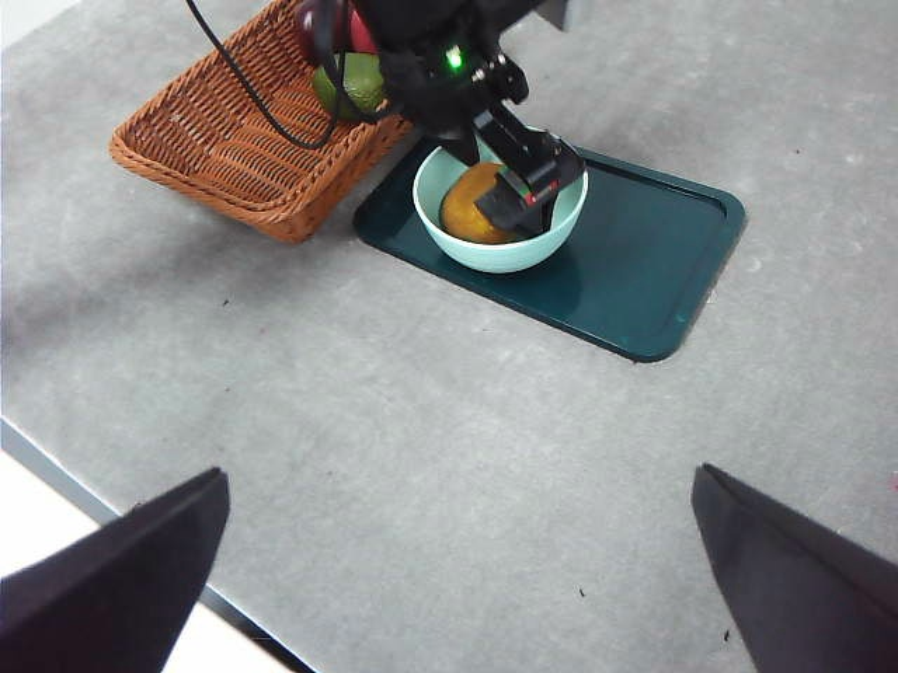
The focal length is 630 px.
For reaching the dark rectangular plate near <627, 283>, does the mint-green bowl near <441, 168> go up or down in the picture?
down
What horizontal direction, left or right, takes the dark rectangular plate near <627, 283> to the mint-green bowl near <441, 168> in this picture?
left
